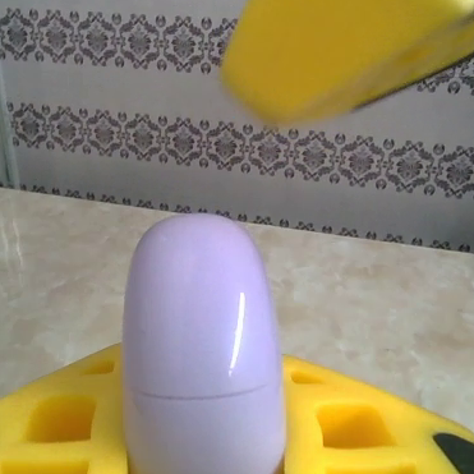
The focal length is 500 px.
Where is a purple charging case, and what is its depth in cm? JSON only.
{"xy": [203, 357], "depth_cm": 5.6}
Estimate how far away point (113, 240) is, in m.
0.60
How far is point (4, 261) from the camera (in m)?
0.56
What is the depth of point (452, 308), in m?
0.50
